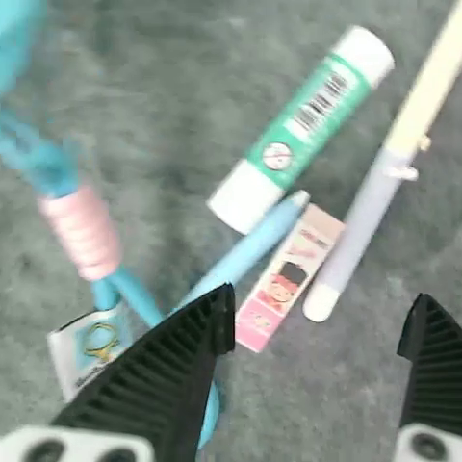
After a vertical flip of this frame, where would the tag at (x=84, y=346) appear: right or left?
=> Left
Would cropping away the left half of the photo leave the pink bead at (x=77, y=217) in it?
=> No
Dragging the pink bead at (x=77, y=217) to the right in the image: toward the centre or away from the centre?
=> Toward the centre
